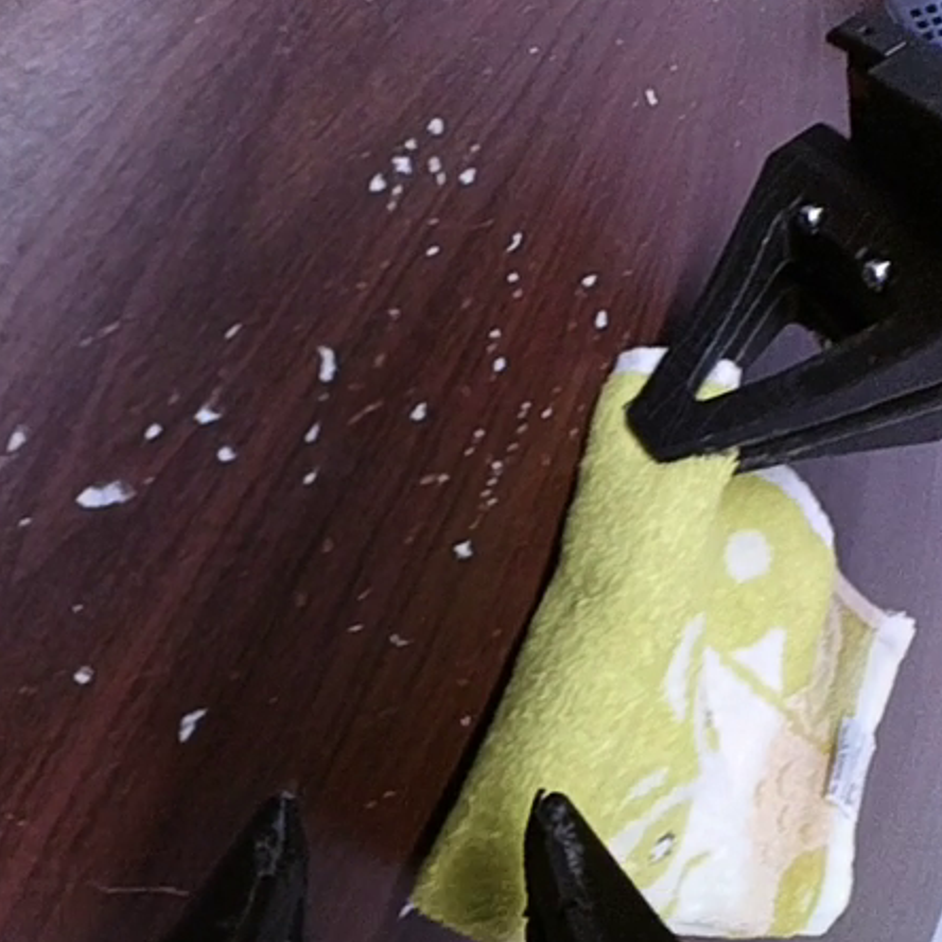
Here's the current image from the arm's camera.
Distance from the claw tips to the yellow-green terry towel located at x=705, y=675 is estimated at 97 mm.
